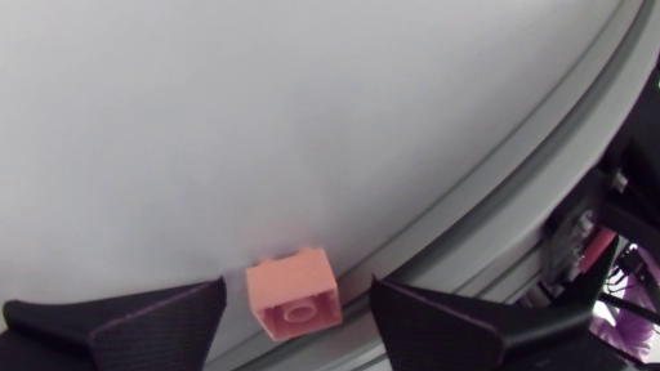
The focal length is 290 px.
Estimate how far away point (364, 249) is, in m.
0.118
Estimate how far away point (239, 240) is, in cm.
10.4
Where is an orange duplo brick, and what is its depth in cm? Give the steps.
Position in the image: (290, 282)
Opposite edges: (250, 307), (336, 282)
Span in the image = √((336 − 250)² + (307 − 282)²) = 90 px
Real span ≈ 3.1 cm
Depth = focal length × real span ÷ span in the image = 290 × 3.1 ÷ 90 = 10.0 cm
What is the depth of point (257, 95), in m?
0.073
